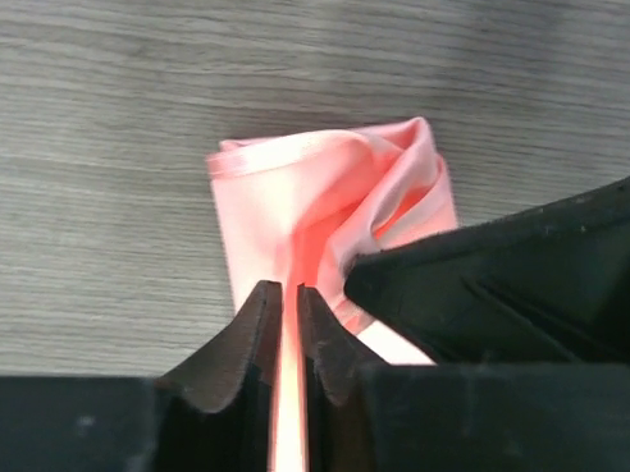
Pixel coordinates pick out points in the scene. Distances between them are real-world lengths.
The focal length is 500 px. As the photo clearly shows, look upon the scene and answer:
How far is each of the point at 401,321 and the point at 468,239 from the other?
0.030 meters

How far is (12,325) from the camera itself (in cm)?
19.3

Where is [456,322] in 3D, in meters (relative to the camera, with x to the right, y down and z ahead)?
(0.035, 0.022, 0.127)

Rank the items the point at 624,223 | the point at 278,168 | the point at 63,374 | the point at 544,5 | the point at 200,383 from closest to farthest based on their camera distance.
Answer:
the point at 200,383
the point at 624,223
the point at 278,168
the point at 544,5
the point at 63,374

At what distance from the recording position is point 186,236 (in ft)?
0.622

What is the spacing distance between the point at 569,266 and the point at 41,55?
6.68 inches

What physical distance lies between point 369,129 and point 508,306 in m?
0.086

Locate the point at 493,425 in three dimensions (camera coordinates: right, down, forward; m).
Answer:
(0.011, 0.012, 0.032)

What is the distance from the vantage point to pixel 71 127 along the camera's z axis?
6.78 inches

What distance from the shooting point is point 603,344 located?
10.7cm

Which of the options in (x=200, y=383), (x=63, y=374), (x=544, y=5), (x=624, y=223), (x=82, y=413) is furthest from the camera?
(x=63, y=374)

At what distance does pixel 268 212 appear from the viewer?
0.535ft

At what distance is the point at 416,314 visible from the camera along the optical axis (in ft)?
0.440

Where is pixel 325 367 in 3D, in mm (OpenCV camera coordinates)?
(2, 22, 85)

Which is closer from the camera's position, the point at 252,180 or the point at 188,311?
the point at 252,180

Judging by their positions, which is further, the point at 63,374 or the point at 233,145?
the point at 63,374

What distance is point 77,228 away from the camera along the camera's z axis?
184mm

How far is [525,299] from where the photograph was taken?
0.379 ft

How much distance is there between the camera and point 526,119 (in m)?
0.191

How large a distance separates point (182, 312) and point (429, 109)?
12.3 centimetres

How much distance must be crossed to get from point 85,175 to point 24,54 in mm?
44

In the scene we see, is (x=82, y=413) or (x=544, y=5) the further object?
(x=544, y=5)
